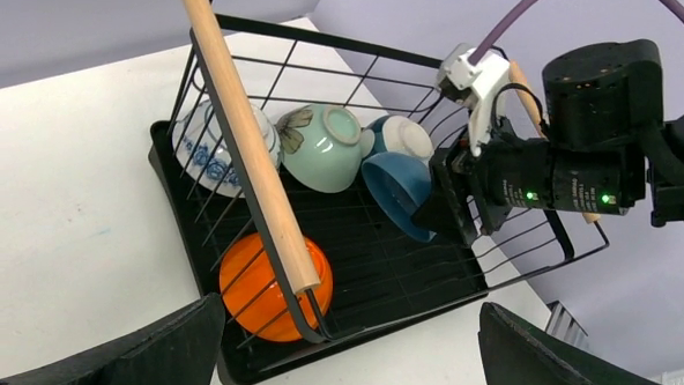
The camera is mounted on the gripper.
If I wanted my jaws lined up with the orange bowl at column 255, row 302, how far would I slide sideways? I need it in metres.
0.098 metres left
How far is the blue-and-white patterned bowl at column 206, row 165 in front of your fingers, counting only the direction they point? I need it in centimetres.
26.6 centimetres
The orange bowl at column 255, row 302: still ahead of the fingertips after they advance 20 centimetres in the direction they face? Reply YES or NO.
NO
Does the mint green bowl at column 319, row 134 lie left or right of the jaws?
left
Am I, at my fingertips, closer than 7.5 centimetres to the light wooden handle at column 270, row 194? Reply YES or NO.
NO
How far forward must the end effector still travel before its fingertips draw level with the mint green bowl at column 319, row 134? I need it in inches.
14.1 inches
